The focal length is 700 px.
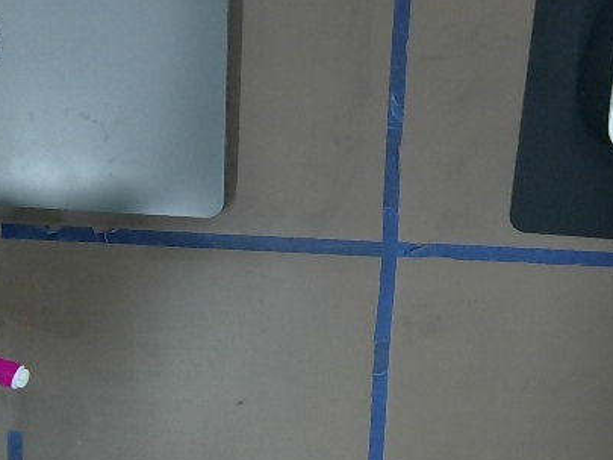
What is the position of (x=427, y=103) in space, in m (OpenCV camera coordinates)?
(0.075, -0.078, 0.439)

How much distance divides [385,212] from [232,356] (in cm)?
13.9

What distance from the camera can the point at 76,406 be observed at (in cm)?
48.0

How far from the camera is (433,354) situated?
1.506 feet

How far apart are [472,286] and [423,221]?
0.178ft

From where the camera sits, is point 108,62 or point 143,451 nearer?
point 108,62

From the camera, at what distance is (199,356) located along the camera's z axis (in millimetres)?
470

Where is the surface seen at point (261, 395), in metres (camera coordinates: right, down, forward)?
(-0.031, 0.111, 0.470)

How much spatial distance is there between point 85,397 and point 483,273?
27.8 cm

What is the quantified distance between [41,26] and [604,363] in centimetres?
41.5

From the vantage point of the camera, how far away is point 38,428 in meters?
0.484

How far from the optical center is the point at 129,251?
0.463 meters

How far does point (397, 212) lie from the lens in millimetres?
448

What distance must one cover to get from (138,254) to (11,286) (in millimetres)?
87

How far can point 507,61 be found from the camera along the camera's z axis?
43.2 cm

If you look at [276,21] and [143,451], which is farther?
[143,451]

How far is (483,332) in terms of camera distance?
1.492 feet

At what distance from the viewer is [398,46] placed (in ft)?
1.429

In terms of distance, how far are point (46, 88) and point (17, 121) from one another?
2.8 centimetres

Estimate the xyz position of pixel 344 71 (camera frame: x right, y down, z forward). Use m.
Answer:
(0.024, -0.097, 0.440)
